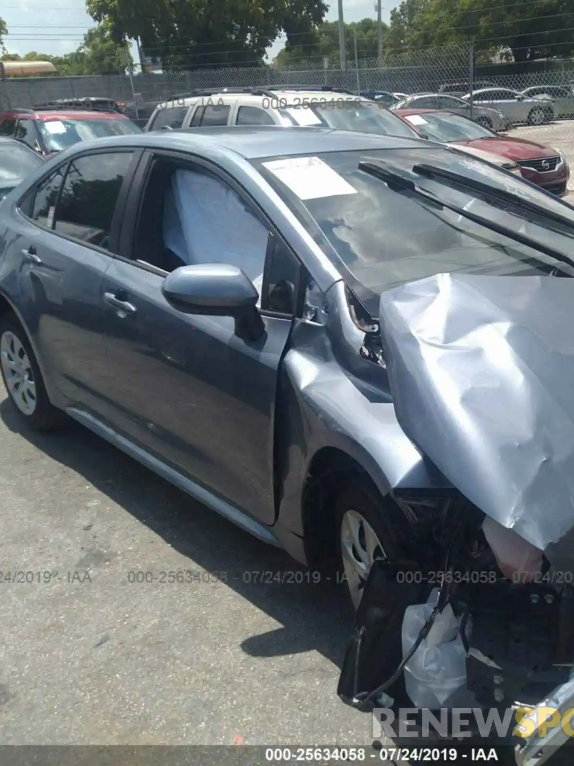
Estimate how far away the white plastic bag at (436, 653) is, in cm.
228.3
